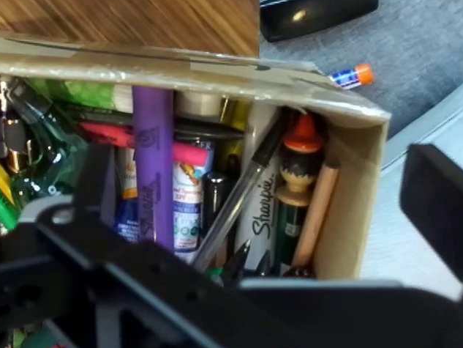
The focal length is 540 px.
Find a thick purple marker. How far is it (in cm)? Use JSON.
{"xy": [152, 100], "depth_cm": 23.6}
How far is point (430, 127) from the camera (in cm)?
69.6
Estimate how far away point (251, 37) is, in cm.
29.7
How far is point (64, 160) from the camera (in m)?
0.250
